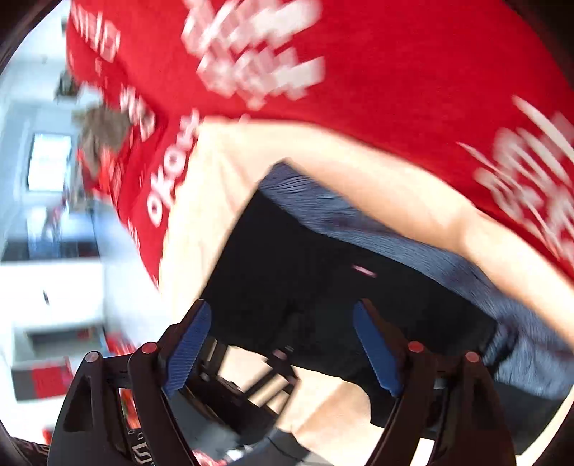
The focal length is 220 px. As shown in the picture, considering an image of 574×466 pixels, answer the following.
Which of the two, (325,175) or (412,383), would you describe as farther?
(325,175)

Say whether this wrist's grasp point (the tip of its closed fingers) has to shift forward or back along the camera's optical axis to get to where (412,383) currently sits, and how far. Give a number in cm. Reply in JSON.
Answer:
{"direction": "back", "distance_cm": 7.6}

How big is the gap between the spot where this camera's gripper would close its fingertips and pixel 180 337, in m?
0.067

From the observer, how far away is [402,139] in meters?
0.182

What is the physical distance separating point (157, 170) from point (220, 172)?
0.315 meters

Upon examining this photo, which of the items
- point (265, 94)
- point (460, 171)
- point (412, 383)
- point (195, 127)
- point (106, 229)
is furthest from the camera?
point (106, 229)

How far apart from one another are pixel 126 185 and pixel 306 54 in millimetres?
902

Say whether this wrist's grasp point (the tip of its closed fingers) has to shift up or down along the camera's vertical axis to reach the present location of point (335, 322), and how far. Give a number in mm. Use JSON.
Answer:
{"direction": "down", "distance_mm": 48}

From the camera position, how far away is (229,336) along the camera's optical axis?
0.650 ft

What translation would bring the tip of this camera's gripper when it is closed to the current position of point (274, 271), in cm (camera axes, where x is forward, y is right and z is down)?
(10.6, -1.0, -0.7)

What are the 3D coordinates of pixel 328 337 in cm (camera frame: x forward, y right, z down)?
(22.5, 5.0, 10.2)

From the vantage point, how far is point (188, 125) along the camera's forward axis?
477 mm

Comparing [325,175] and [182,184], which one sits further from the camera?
[182,184]

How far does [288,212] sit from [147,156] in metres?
0.671

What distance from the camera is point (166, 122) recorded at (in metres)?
0.569

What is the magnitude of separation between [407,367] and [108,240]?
3978mm

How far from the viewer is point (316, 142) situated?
27.8cm

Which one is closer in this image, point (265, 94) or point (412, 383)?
point (412, 383)

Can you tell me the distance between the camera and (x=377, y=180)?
24.0 cm

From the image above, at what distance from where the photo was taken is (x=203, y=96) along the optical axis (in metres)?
0.306

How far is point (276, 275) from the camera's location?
0.234 metres

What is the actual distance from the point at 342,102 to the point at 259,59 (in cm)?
9.7

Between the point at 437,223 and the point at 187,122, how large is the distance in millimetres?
591

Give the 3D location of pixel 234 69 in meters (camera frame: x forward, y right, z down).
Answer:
(0.196, -0.058, -0.206)

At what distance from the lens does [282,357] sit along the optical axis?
0.596 feet

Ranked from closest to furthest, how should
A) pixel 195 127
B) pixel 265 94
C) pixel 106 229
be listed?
pixel 265 94, pixel 195 127, pixel 106 229

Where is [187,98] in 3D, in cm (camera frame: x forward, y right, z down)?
(35.0, -19.6, -29.6)
